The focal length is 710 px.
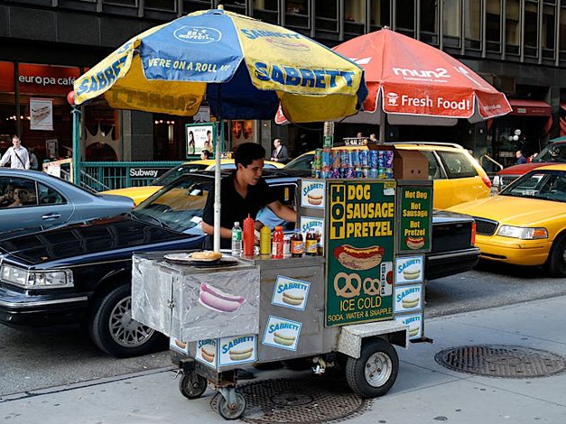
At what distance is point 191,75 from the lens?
14.7ft

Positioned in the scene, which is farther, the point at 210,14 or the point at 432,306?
the point at 432,306

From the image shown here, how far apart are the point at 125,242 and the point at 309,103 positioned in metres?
2.01

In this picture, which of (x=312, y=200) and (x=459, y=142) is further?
(x=459, y=142)

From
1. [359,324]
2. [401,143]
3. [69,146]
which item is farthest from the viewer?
[69,146]

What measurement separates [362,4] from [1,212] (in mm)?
21546

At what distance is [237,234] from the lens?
194 inches

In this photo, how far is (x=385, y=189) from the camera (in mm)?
5269

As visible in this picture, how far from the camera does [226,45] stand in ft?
15.1

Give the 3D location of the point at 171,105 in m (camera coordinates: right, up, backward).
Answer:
(-1.01, 0.96, -6.38)

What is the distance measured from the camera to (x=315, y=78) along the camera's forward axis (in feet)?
15.9

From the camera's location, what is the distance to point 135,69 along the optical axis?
5429mm

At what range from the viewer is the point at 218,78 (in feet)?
14.6

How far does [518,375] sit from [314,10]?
21954mm

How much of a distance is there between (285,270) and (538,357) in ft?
9.51

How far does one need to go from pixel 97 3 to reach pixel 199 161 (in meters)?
10.6

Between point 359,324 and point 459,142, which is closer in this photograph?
point 359,324

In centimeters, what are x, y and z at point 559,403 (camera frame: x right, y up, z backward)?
(200, -139, -515)

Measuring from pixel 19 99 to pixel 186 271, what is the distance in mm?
18349

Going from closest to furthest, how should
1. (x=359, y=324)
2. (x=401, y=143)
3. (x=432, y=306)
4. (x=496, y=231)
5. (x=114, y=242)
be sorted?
1. (x=359, y=324)
2. (x=114, y=242)
3. (x=432, y=306)
4. (x=496, y=231)
5. (x=401, y=143)

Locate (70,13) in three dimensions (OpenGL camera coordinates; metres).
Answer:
(-6.27, 5.85, -20.98)

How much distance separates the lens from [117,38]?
21.9 metres

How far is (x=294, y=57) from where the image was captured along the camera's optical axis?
15.9ft
